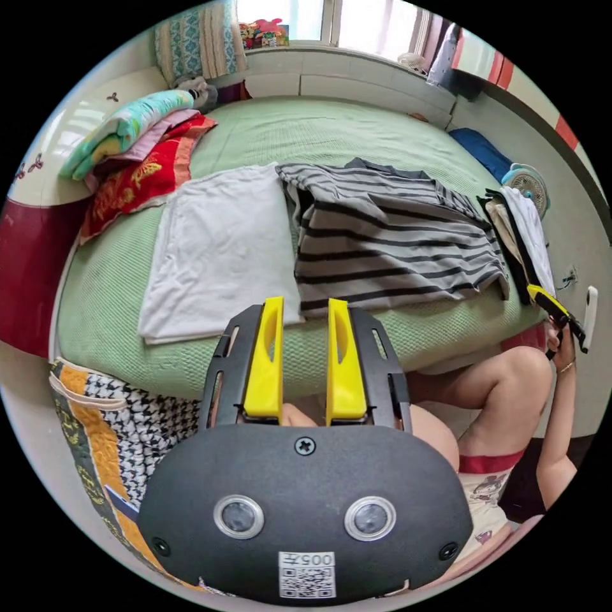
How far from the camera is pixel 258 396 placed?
0.066 meters

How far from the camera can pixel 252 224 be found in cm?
28.1

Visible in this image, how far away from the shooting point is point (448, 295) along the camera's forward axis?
0.859ft

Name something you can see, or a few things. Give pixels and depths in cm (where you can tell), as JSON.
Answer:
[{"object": "green bed", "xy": [331, 127]}, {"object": "folded white cloth", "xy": [223, 248], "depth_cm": 27.1}]

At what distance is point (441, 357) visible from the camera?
284 mm

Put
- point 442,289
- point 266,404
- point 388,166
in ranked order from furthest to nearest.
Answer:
point 388,166, point 442,289, point 266,404

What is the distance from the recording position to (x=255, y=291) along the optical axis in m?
0.262

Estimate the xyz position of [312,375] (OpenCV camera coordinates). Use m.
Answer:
(0.006, 0.095, 0.254)

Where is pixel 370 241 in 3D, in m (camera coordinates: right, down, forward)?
(0.099, -0.111, 0.267)

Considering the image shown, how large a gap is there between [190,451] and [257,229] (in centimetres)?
30.5

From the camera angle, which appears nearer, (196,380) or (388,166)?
(196,380)

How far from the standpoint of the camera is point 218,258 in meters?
0.268

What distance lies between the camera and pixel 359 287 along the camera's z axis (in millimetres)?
260

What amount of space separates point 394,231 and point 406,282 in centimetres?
10.7

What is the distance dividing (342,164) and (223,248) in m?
0.354

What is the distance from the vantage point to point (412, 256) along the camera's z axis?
0.283 metres

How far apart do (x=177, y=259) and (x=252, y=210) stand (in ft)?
0.528

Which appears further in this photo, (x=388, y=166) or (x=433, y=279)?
(x=388, y=166)
